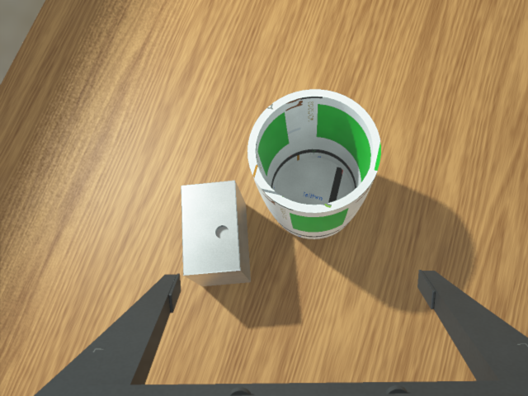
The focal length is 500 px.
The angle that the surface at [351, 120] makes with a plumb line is 1°.
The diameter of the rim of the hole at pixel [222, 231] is 0.009 metres.
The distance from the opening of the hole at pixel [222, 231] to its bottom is 0.004 metres.
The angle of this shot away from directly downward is 18°.
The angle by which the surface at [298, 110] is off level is 89°.
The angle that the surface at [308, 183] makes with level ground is 0°.
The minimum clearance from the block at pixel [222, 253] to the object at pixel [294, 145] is 0.014 metres.
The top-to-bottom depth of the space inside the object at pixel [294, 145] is 0.090 metres.
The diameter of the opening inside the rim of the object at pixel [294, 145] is 0.070 metres.
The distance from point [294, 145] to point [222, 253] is 0.102 metres.
